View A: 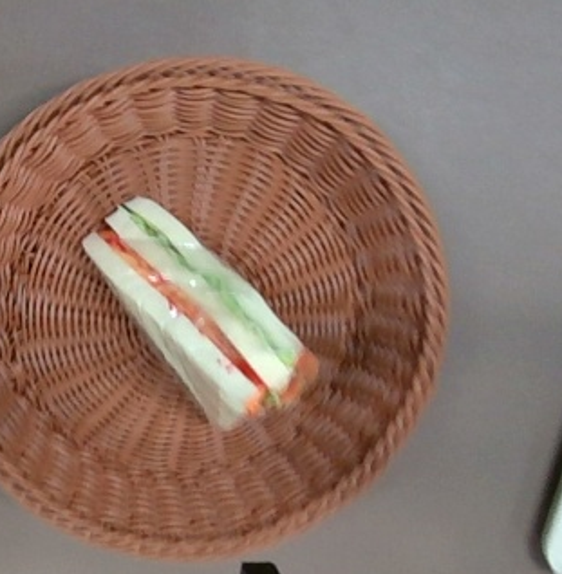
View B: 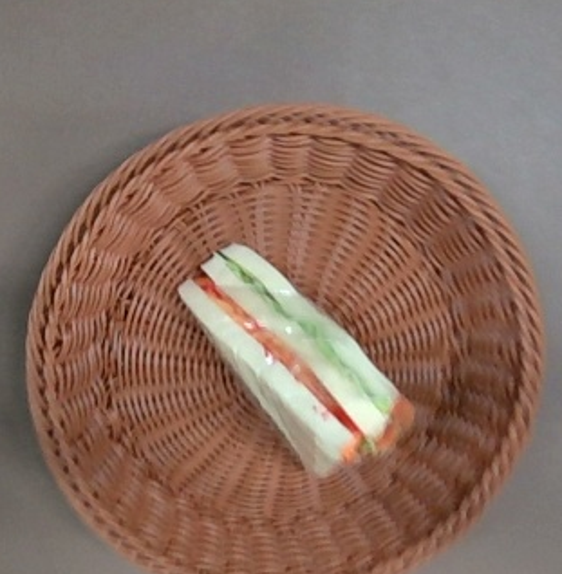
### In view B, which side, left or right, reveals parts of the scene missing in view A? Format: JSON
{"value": "left"}

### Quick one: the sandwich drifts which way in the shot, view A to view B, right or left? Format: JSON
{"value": "right"}

